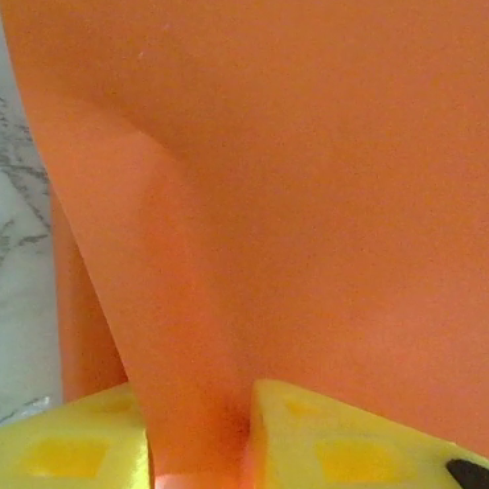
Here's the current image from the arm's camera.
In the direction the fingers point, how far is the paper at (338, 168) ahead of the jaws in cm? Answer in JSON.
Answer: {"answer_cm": 3.2}
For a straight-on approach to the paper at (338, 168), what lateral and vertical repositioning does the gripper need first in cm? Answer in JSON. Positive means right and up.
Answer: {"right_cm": 2.6, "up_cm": 3.4}
